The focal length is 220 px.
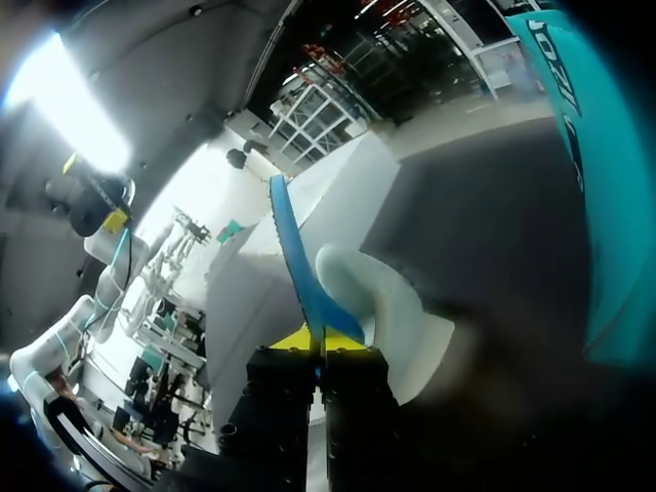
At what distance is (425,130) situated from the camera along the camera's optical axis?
2191 millimetres

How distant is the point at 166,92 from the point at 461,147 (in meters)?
4.167

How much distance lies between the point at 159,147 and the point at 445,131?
514.8cm

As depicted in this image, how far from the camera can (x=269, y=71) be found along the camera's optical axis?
11.705ft

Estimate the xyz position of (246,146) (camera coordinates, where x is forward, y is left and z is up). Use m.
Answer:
(4.391, 1.715, 2.363)

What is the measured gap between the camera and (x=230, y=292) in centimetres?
86.5

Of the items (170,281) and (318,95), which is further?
(318,95)

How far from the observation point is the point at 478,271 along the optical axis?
0.519 feet

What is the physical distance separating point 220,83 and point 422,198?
480.0 cm

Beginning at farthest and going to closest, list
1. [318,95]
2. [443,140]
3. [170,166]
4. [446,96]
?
[170,166] > [318,95] > [446,96] > [443,140]

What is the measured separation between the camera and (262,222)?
0.607 meters

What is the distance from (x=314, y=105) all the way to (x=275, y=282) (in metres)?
4.175

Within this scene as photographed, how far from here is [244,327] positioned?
1.662ft

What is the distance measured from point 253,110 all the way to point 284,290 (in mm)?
5651

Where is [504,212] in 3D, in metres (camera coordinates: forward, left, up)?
(0.160, -0.188, 0.037)

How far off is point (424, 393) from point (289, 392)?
131mm

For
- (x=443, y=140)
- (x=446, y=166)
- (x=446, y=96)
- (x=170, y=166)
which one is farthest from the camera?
(x=170, y=166)

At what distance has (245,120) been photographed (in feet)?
14.469

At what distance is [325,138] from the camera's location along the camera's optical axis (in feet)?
13.269

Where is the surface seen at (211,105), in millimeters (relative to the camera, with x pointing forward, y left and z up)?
(3629, 2462, 3235)

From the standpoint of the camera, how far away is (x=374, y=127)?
9.544 feet

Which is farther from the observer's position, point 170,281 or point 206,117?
point 206,117

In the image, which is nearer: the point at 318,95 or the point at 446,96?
the point at 446,96
